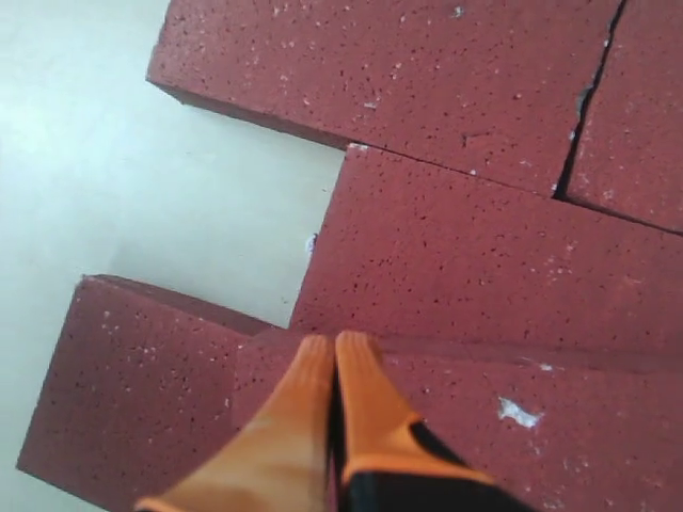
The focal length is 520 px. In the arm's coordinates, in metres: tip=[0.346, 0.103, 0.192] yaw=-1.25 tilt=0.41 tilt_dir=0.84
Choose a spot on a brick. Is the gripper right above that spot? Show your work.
Brick: at (430, 251)
Going straight down, the gripper lands at: (397, 293)
Gap right in the image ≈ 0.017 m
Gap up in the image ≈ 0.023 m
Image right, in the arm's axes = (cos(yaw), sin(yaw)) = (cos(-1.25), sin(-1.25)) = (0.315, -0.949)
Image up, in the arm's axes = (-sin(yaw), cos(yaw)) = (0.949, 0.315)
Move = gap right × image right + gap up × image up = 0.017 × (0.315, -0.949) + 0.023 × (0.949, 0.315) = (0.027, -0.009) m
Target = tip + move = (0.346, 0.103) + (0.027, -0.009) = (0.373, 0.094) m
Length of the move = √(0.027² + (-0.009)²) = 0.028 m
Lined up (within 0.02 m)? 0.028 ≥ 0.02, so no
